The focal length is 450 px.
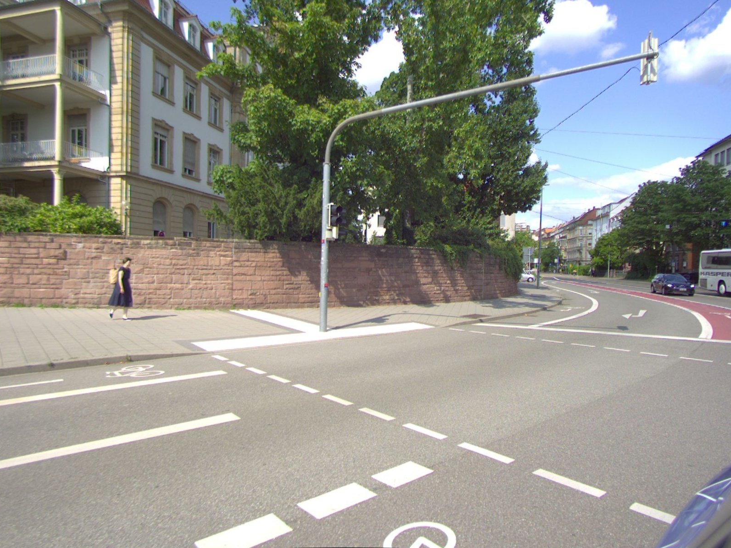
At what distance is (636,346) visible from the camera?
991 centimetres

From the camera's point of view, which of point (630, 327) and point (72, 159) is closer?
point (630, 327)

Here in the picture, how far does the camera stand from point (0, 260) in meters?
13.3

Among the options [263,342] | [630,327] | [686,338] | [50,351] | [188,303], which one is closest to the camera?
[50,351]

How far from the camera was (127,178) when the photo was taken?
83.4ft

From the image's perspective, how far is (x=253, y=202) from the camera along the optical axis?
1532cm

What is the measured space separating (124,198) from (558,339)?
78.8ft

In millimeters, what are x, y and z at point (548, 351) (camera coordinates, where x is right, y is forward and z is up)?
(3627, 9195, -1489)

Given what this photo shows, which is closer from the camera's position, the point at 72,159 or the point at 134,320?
the point at 134,320

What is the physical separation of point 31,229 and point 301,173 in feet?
28.2

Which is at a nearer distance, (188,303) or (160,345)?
(160,345)

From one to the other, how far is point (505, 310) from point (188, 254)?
11.8 m

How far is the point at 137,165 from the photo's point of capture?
26.0 metres

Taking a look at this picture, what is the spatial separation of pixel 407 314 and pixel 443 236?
9396 mm

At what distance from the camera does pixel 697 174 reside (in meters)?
58.0

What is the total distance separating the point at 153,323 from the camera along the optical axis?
1135 centimetres

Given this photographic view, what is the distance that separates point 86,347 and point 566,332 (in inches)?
438

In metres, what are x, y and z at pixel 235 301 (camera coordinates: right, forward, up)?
(-4.43, 15.24, -0.90)

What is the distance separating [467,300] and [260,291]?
10.4m

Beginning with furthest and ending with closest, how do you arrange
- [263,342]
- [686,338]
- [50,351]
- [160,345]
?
[686,338]
[263,342]
[160,345]
[50,351]

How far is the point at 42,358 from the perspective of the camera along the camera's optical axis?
7.09 meters

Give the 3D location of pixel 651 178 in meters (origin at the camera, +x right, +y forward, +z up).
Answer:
(45.43, 73.91, 14.64)

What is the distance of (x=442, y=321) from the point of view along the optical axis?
1410 cm
